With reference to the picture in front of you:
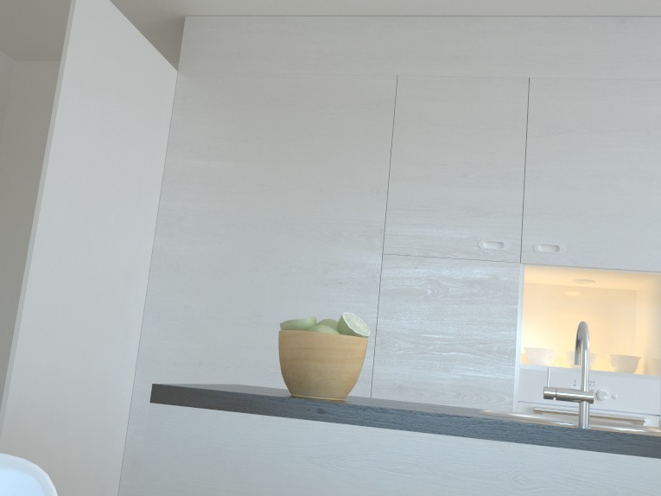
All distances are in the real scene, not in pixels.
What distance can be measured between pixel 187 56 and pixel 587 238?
6.88 feet

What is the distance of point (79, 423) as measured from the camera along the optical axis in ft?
10.1

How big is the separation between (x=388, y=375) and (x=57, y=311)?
1.39 meters

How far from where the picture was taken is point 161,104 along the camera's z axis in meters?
3.62

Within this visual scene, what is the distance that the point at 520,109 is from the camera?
3.43 m

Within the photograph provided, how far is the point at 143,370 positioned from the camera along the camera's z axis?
11.6 ft

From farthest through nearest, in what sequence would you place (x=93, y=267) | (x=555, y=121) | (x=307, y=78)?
(x=307, y=78) > (x=555, y=121) > (x=93, y=267)

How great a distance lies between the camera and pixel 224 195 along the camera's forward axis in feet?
11.9

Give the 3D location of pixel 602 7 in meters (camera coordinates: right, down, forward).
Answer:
(1.21, -1.07, 3.35)

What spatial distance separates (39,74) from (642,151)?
136 inches

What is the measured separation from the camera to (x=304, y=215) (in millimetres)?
3530

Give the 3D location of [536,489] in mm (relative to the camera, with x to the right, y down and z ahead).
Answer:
(389, 457, 1462)

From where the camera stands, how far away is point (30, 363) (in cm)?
272

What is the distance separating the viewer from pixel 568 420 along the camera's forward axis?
1960 millimetres

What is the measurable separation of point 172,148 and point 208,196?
1.05 ft

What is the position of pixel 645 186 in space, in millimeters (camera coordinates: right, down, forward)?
(1349, -265, 3268)

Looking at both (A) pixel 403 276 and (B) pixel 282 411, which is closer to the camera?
(B) pixel 282 411

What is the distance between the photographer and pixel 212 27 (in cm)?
379

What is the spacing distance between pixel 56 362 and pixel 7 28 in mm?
2242

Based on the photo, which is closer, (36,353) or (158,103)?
(36,353)

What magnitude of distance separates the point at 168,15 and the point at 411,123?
4.56 ft

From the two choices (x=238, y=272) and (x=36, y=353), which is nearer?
(x=36, y=353)

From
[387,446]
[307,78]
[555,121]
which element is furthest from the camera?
[307,78]
